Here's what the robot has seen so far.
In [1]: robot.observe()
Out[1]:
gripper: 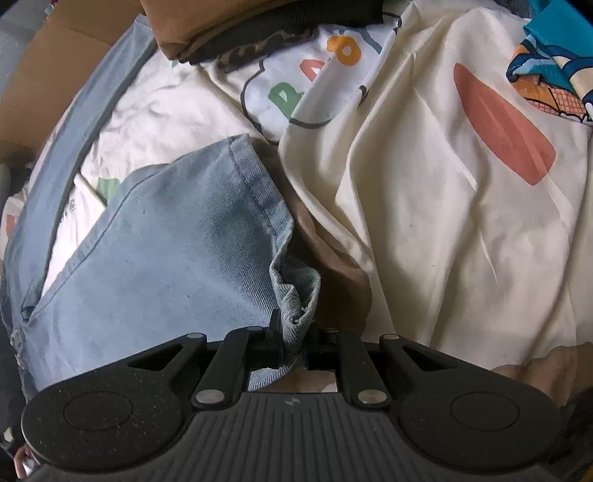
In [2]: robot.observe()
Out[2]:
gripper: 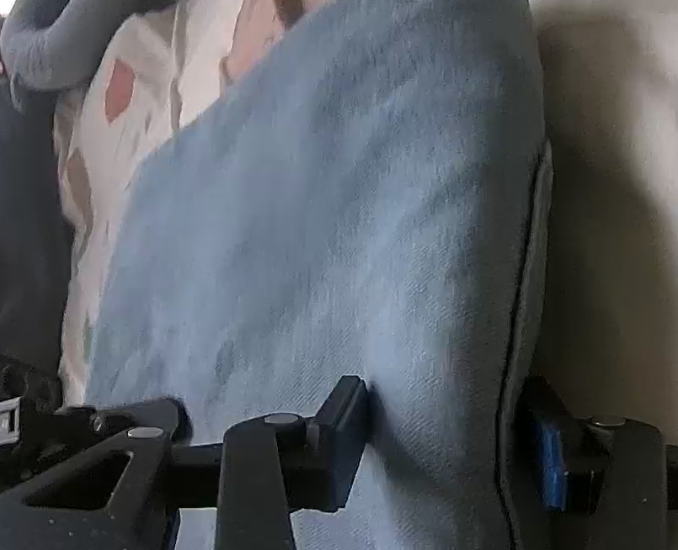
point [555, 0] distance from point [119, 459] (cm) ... 18.2
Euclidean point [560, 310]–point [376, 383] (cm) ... 5.6
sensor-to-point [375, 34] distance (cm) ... 16.8
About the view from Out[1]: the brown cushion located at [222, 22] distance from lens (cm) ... 17.1
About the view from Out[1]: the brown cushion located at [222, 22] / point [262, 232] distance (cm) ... 19.5
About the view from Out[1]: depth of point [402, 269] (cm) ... 17.0
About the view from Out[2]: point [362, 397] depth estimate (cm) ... 13.3
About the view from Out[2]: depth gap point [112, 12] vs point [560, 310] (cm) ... 55.3
